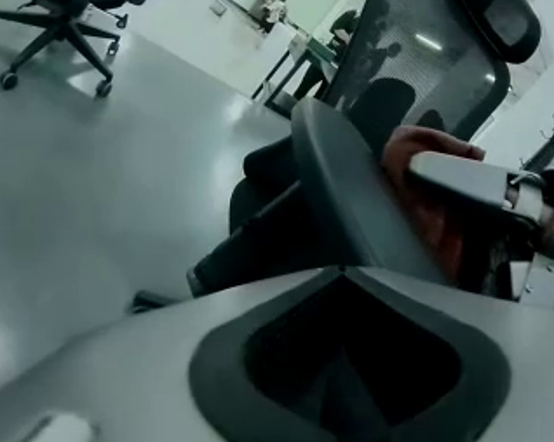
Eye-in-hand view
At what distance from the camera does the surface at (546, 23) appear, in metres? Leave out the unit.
1.152
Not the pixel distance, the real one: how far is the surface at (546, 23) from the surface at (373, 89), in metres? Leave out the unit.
2.886
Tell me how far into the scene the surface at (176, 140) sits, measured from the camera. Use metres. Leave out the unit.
1.122
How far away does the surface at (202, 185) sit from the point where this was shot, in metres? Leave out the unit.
1.071
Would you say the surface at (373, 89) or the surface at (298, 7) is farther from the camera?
surface at (298, 7)
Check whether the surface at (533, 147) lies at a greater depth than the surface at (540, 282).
yep
